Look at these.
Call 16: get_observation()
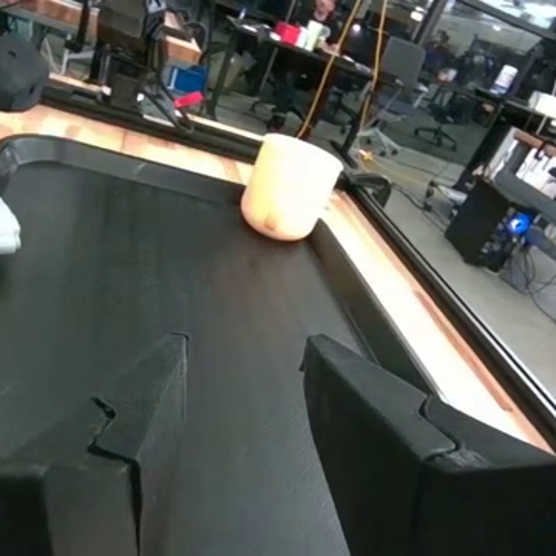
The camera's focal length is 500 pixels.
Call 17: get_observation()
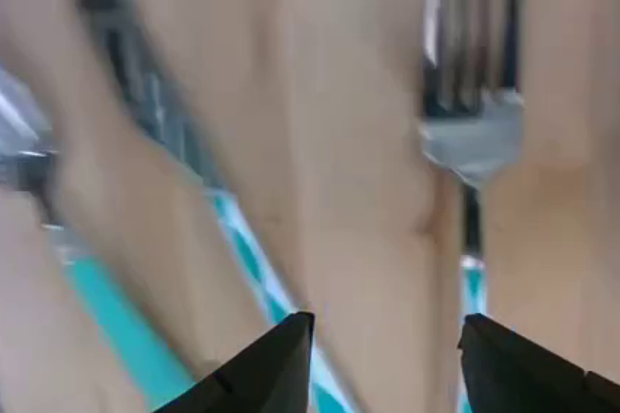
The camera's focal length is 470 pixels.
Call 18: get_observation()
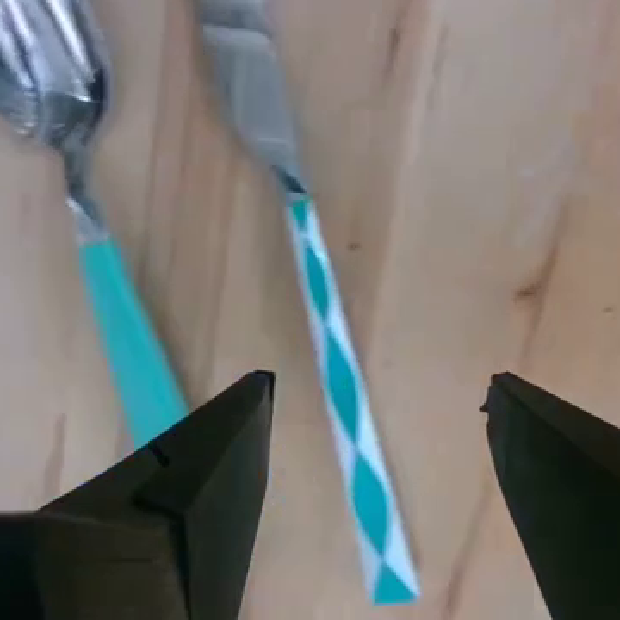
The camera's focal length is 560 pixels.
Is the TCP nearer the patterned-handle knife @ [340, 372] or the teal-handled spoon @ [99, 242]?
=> The patterned-handle knife.
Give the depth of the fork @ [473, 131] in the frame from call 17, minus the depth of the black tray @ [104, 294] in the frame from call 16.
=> -22.0 centimeters.
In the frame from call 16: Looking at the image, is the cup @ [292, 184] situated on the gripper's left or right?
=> Right.
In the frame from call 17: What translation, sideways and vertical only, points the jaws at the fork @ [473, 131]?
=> 2.6 centimeters right, then 4.2 centimeters up.
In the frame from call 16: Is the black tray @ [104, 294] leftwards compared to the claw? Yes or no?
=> Yes.
